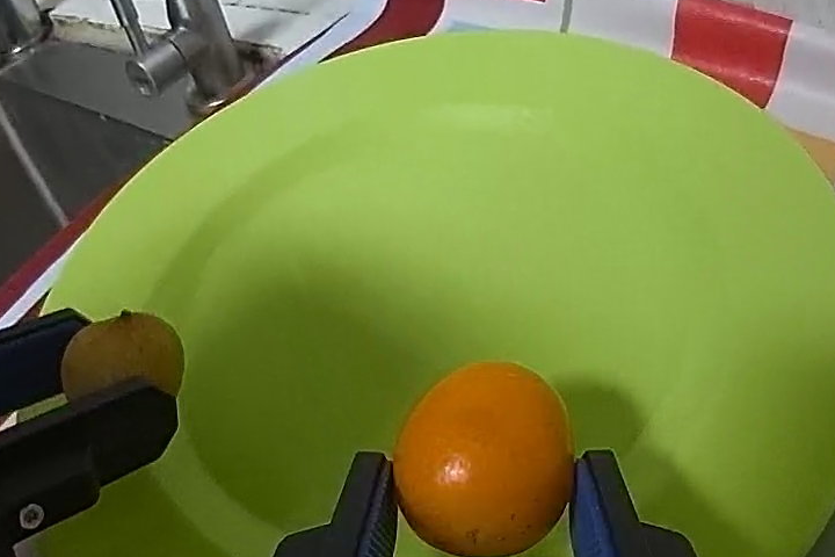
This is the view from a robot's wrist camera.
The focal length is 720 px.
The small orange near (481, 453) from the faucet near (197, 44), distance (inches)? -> 10.1
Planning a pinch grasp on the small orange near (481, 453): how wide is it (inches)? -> 1.1
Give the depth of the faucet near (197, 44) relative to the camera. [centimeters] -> 28.9
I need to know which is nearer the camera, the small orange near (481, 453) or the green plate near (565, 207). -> small orange
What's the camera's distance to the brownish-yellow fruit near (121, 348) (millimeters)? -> 133
